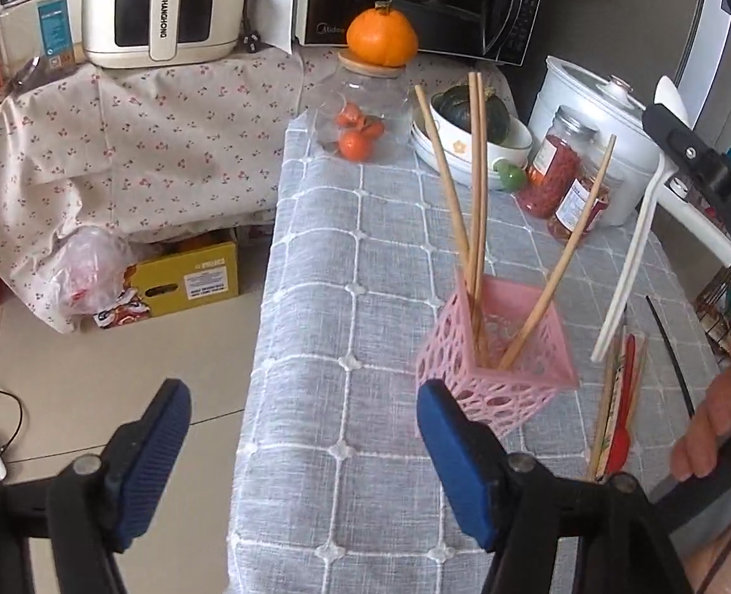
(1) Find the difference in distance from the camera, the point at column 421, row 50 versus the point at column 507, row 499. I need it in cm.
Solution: 43.4
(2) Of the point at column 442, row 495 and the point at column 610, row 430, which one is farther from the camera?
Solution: point at column 610, row 430
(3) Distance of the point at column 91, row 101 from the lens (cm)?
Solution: 35.4
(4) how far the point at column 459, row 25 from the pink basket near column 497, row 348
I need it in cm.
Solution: 52.0
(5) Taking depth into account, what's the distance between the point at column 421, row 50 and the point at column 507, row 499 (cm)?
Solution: 60.4
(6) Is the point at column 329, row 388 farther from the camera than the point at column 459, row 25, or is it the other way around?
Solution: point at column 459, row 25
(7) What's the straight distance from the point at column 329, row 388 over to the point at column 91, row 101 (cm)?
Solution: 44.9
